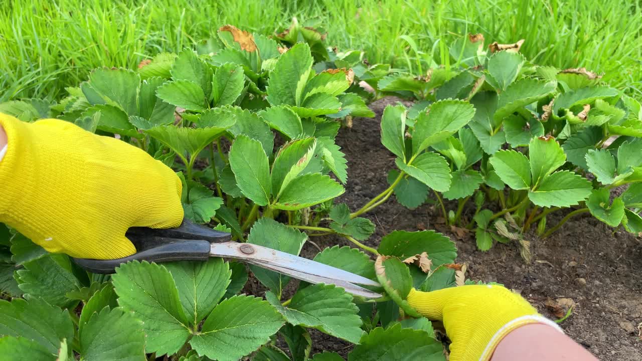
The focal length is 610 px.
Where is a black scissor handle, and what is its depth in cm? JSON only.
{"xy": [163, 246], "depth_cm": 38.6}
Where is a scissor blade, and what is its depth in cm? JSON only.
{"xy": [286, 262], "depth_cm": 39.7}
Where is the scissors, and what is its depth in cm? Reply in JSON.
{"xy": [224, 246], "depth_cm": 39.5}
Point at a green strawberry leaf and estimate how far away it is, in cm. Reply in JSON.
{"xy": [323, 310], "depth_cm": 38.2}
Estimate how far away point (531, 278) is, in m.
0.533
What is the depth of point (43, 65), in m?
0.716
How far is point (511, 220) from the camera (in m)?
0.556
